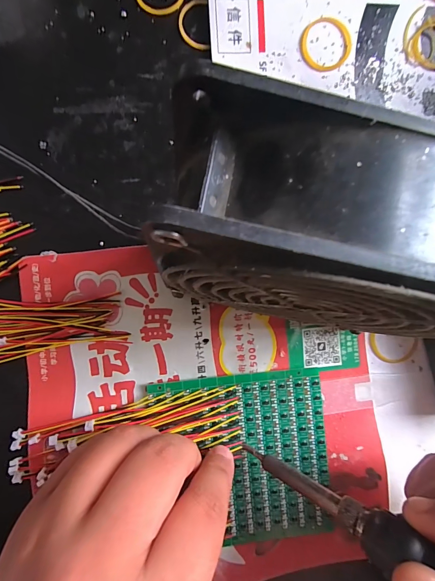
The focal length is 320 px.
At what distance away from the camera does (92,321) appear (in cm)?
18.0

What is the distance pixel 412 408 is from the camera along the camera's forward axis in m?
0.198

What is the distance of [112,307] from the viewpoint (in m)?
0.180

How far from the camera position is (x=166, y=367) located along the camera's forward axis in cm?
18.4

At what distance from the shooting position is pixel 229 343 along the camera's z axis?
0.188 m

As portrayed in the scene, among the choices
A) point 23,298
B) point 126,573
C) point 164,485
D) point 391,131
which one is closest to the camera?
point 391,131

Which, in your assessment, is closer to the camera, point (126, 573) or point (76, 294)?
point (126, 573)

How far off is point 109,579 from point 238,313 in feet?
0.414

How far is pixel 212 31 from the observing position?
0.621ft

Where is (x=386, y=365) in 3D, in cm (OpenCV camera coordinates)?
(10.6, 4.7, 19.7)

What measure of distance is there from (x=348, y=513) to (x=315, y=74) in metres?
0.237

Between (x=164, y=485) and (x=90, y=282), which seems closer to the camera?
(x=164, y=485)

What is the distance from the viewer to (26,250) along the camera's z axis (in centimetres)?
17.9

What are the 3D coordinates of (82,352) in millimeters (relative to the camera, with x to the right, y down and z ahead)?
(-77, 36, 180)

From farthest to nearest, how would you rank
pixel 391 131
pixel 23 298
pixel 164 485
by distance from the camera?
1. pixel 23 298
2. pixel 164 485
3. pixel 391 131

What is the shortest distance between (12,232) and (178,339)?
112 mm

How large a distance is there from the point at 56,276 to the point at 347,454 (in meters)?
0.199

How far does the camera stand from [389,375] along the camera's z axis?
19.8 centimetres

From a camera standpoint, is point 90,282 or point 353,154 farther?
point 90,282

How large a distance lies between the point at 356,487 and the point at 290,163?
0.193 m

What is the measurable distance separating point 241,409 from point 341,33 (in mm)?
237

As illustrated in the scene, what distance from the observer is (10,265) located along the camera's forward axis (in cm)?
17.7

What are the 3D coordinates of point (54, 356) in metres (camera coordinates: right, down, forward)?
(-0.093, 0.037, 0.179)
